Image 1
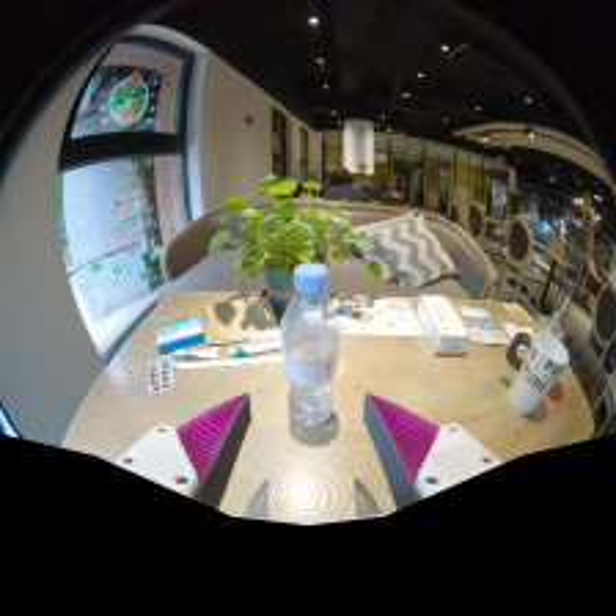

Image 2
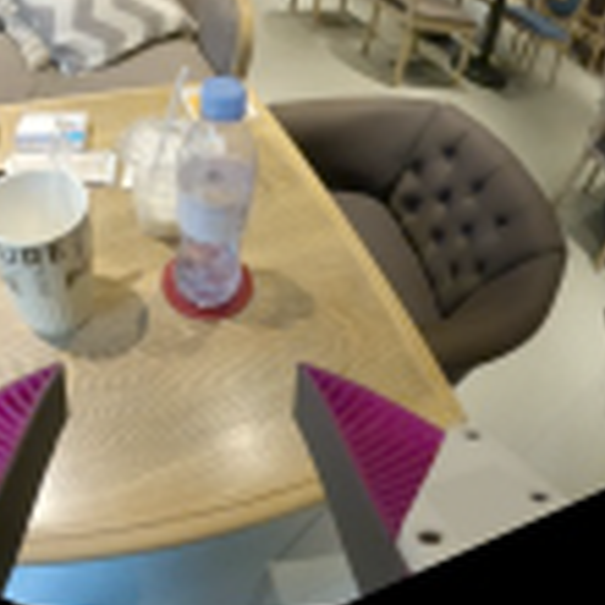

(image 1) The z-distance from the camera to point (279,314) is 530 mm.
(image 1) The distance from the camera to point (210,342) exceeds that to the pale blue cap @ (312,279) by 238 mm.
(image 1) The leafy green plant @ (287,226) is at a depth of 441 mm.
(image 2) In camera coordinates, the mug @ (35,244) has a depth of 294 mm.
